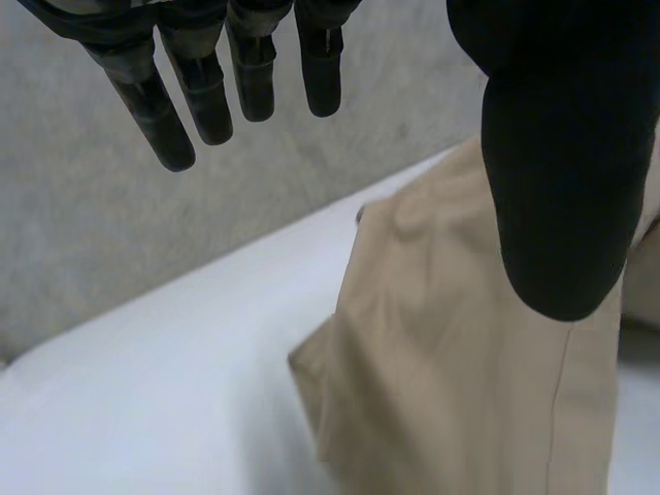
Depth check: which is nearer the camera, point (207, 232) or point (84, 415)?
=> Going with point (84, 415).
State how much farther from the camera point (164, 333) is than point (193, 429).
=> It's 189 mm farther away.
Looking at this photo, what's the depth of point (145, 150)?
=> Maybe 633 mm.
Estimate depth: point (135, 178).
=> It's roughly 640 mm from the lens.
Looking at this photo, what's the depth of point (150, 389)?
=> Depth: 411 mm.
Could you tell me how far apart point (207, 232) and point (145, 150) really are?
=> It comes to 164 mm.
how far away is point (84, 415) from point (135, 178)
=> approx 368 mm
